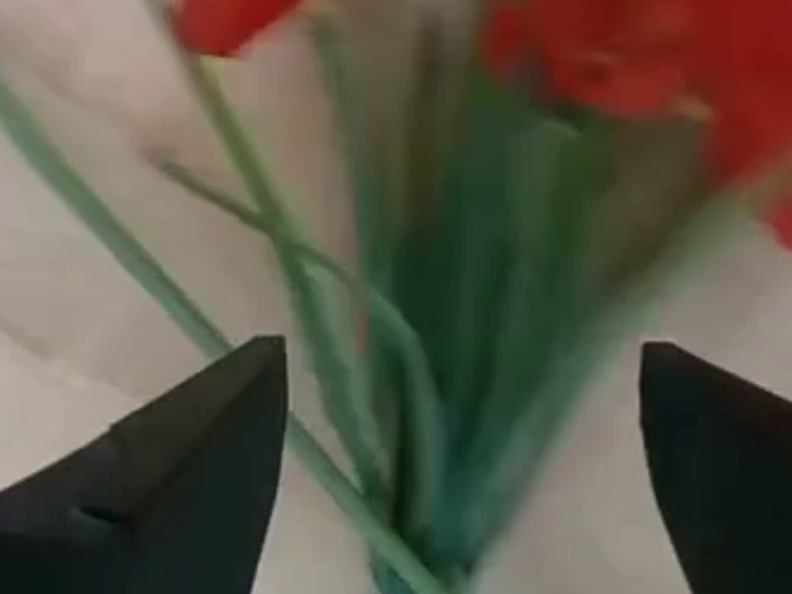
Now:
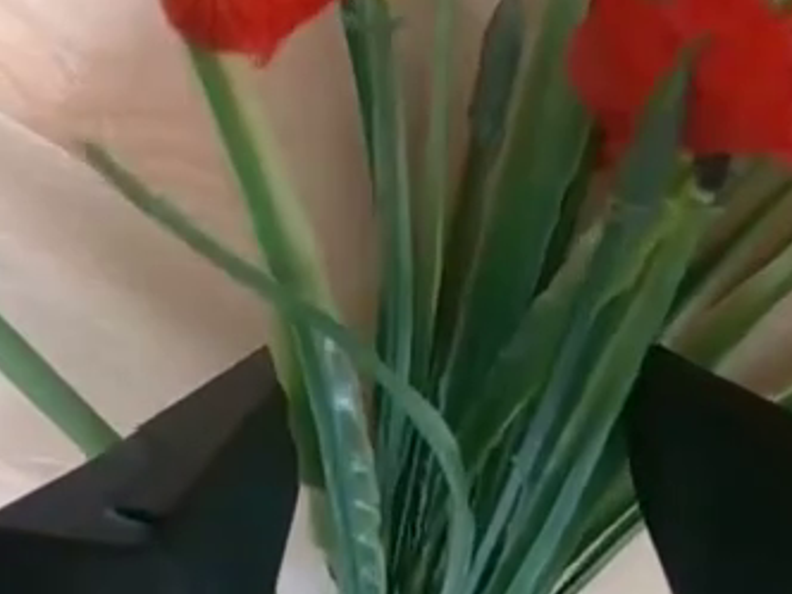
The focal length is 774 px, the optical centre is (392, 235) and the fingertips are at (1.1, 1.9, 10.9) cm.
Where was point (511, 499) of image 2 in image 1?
[465, 368]
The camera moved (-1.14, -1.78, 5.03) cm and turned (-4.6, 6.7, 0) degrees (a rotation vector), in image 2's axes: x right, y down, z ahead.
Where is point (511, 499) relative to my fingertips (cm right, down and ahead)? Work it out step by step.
In image 1: (465, 368)
Lens distortion: small
Corrected for the turn = (465, 368) rotated by (4.6, -6.7, 0) degrees = (374, 304)
Disparity in y = 304 - 499 = -195 px
Pixels from centre = 304 - 235 = 69 px
Depth = (focal length * move down - pixels from centre * move ahead) / disparity = (774 * (-1.78) - 69 * 5.03) / (-195) = (-1377.72 - 347.07) / (-195) = -1724.79 / (-195) = 8.8 cm
Right of the camera = (x - centre x) * depth / focal length = (511 - 392) * 8.8 / 774 = 1.4 cm
Down from the camera = (y - centre y) * depth / focal length = (499 - 235) * 8.8 / 774 = 3.0 cm
From the fingertips = (right, down, depth) - fingertips = (1.4, 3.0, 8.8) - (1.1, 1.9, 10.9) = (0.3, 1.1, -2.1) cm
Between the fingers? yes
